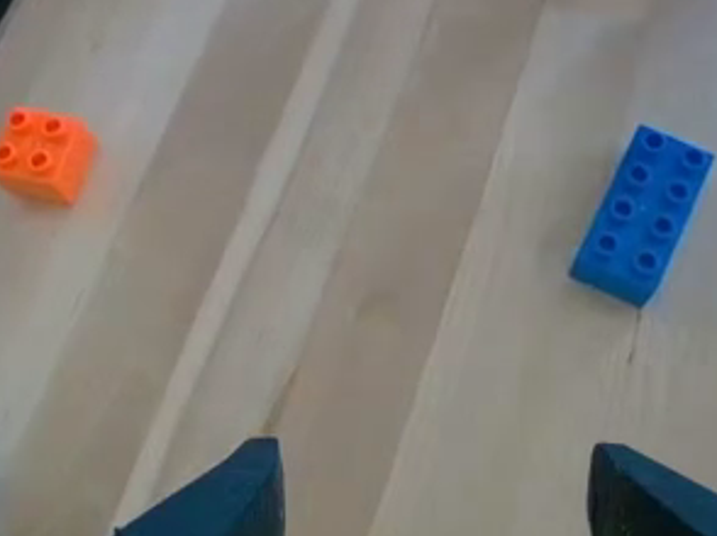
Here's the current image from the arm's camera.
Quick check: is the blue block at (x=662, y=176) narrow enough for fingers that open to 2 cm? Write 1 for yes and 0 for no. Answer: 0
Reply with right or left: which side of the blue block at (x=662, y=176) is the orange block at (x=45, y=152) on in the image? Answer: left
